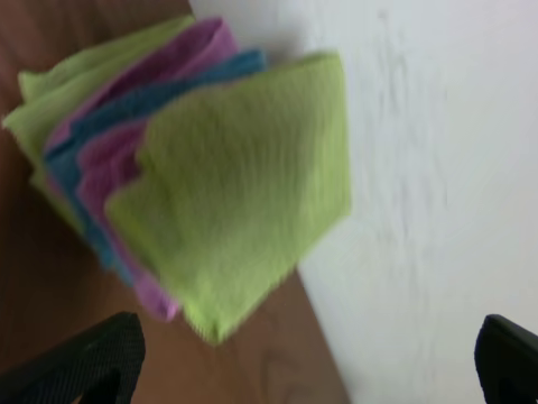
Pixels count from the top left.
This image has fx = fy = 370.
Estimate depth: the cloth seen at (x=232, y=201). [millimeters] Return JSON.

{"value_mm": 175}

am i left of the cloth seen at (x=232, y=201)
Return JSON.

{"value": false}

